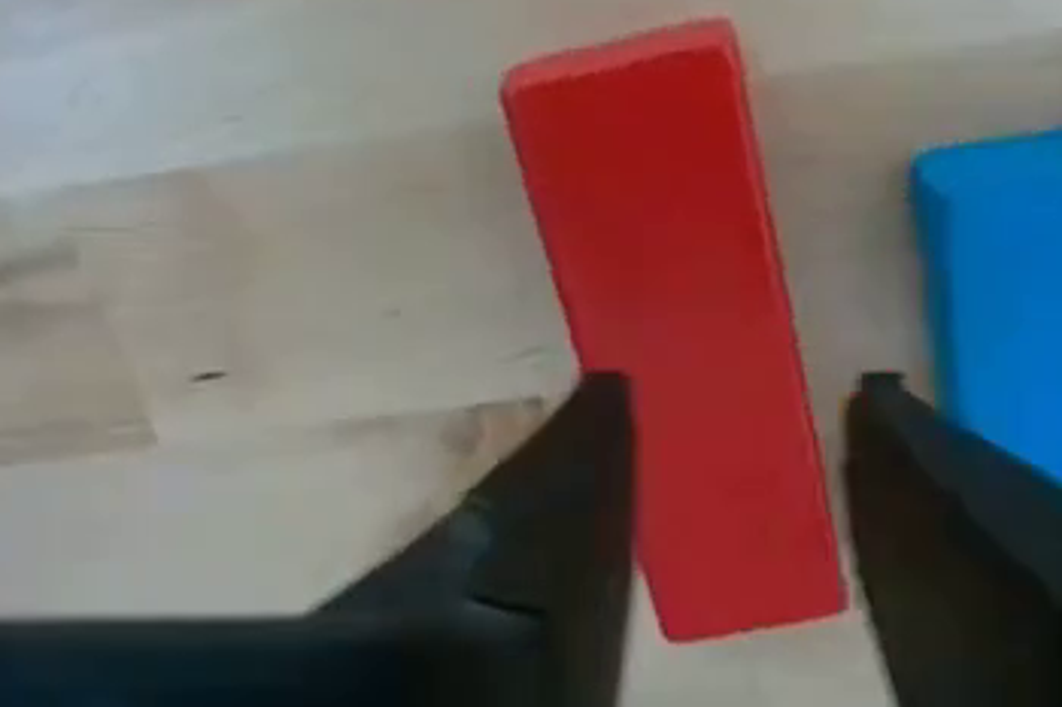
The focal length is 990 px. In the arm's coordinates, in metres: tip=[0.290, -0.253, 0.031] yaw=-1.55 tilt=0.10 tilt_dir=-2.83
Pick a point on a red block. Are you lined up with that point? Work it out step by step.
Red block: pixel (669, 307)
Going straight down, the gripper lands at: (727, 332)
Gap right in the image ≈ -0.007 m
Gap up in the image ≈ 0.003 m
Image right, in the arm's axes = (cos(yaw), sin(yaw)) = (cos(-1.55), sin(-1.55)) = (0.021, -1.000)
Image up, in the arm's axes = (-sin(yaw), cos(yaw)) = (1.000, 0.021)
Move = gap right * image right + gap up * image up = -0.007 * (0.021, -1.000) + 0.003 * (1.000, 0.021) = (0.003, 0.007) m
Target = tip + move = (0.290, -0.253) + (0.003, 0.007) = (0.293, -0.246) m
Distance to move = sqrt(0.003^2 + 0.007^2) = 0.008 m
Lined up (within 0.02 m)? 0.008 < 0.02, so yes
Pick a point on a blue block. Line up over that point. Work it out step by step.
Blue block: pixel (1030, 307)
Going straight down, the gripper lands at: (727, 332)
Gap right in the image ≈ 0.039 m
Gap up in the image ≈ 0.001 m
Image right, in the arm's axes = (cos(yaw), sin(yaw)) = (cos(-1.55), sin(-1.55)) = (0.021, -1.000)
Image up, in the arm's axes = (-sin(yaw), cos(yaw)) = (1.000, 0.021)
Move = gap right * image right + gap up * image up = 0.039 * (0.021, -1.000) + 0.001 * (1.000, 0.021) = (0.002, -0.039) m
Target = tip + move = (0.290, -0.253) + (0.002, -0.039) = (0.292, -0.292) m
Distance to move = sqrt(0.002^2 + (-0.039)^2) = 0.039 m
Lined up to begin with (within 0.02 m)? 0.039 >= 0.02, so no
